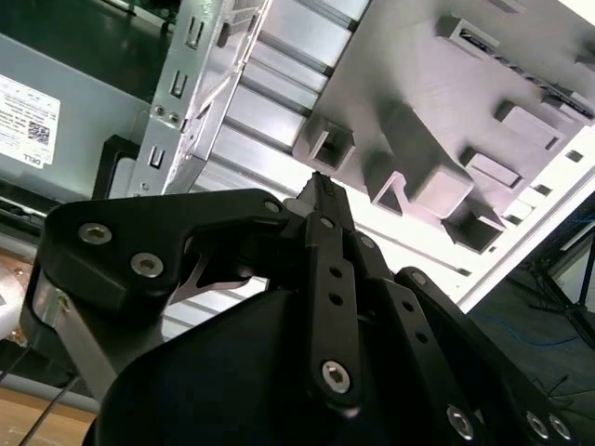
Operator: Find the distance between the spot at pixel 506,416 and the spot at pixel 111,232. (in centimeters) A rough figure will do. Just the number.
Robot: 10
Operator: Find the distance between the spot at pixel 44,150 and the spot at pixel 257,190. (in centimeters) A rough figure will do. Just the number.
Robot: 14
Operator: Find the distance between the spot at pixel 444,122 and the spot at pixel 117,101. (in centimeters) A rough figure will do. Just the number.
Robot: 26
Operator: In this picture, how far from the camera is the spot at pixel 257,190, in centimeters? A rough figure will do. Just the number.
Robot: 12
Operator: What is the depth value of the spot at pixel 444,122, in centimeters? A rough figure will do. Just the number.
Robot: 32
